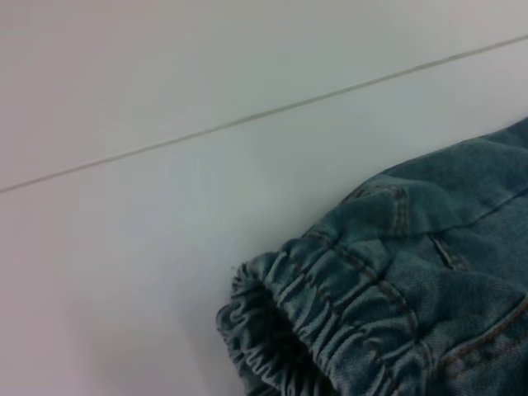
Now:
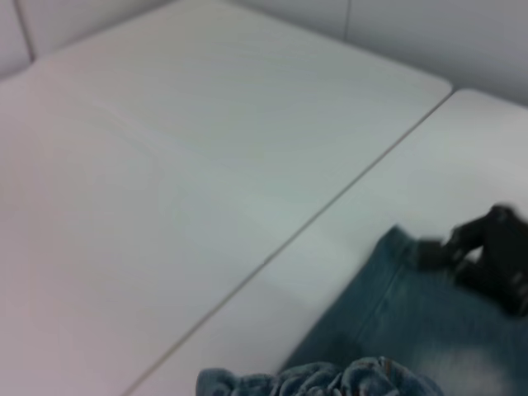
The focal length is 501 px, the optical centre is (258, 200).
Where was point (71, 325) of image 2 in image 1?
[313, 21]
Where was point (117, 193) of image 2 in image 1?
out of view
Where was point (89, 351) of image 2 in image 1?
[329, 46]
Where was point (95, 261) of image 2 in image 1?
out of view
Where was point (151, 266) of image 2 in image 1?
[406, 0]
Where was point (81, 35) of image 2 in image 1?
out of view
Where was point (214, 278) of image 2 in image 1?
[481, 28]
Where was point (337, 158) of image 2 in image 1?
out of view
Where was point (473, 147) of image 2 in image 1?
out of view
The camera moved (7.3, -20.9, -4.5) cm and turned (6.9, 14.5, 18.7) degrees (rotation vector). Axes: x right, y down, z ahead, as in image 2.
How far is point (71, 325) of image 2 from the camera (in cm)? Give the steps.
Same point in image 1: (313, 21)
Lens distortion: small
Corrected for the turn = (313, 21) rotated by (-6.9, -14.5, -18.7) degrees = (138, 96)
Shift in y = 96 - 325 = -229 px
Pixels from centre = 96 - 200 = -104 px
Depth = (focal length · move down - pixels from centre · move ahead) / shift = (501 · (-20.9) - (-104) · (-4.5)) / (-229) = (-10470.9 - 468) / (-229) = -10938.9 / (-229) = 47.8 cm
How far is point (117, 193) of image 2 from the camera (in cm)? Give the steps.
Same point in image 1: out of view, so can't triangulate
Estimated depth ≈ 62.3 cm
